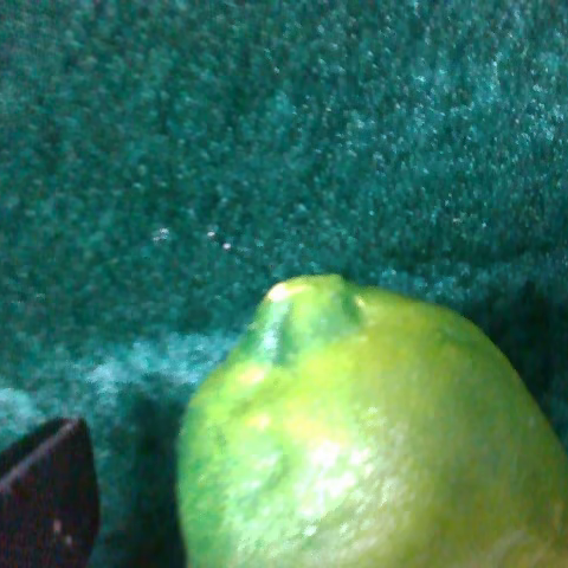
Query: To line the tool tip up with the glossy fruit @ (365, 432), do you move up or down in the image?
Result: up
